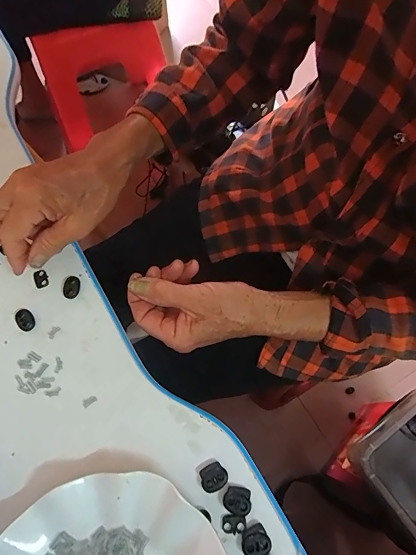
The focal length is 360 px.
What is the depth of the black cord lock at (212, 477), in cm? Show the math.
Edge pixels: (201, 486), (225, 469)
Real size ≈ 2.3 cm
Apparent size = √((225 − 201)² + (486 − 469)²) = 29 px
Depth = focal length × real size / apparent size = 360 × 2.3 / 29 = 28.6 cm
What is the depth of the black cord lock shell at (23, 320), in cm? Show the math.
Edge pixels: (25, 308), (25, 331)
Real size ≈ 2.1 cm
Apparent size = 331 − 308 = 23 px
Depth = focal length × real size / apparent size = 360 × 2.1 / 23 = 32.9 cm
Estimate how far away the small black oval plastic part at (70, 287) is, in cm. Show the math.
Edge pixels: (71, 275), (71, 299)
Real size ≈ 2.2 cm
Apparent size = 299 − 275 = 24 px
Depth = focal length × real size / apparent size = 360 × 2.2 / 24 = 33.0 cm
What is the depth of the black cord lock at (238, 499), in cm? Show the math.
Edge pixels: (237, 485), (237, 515)
Real size ≈ 2.3 cm
Apparent size = 515 − 485 = 30 px
Depth = focal length × real size / apparent size = 360 × 2.3 / 30 = 27.6 cm
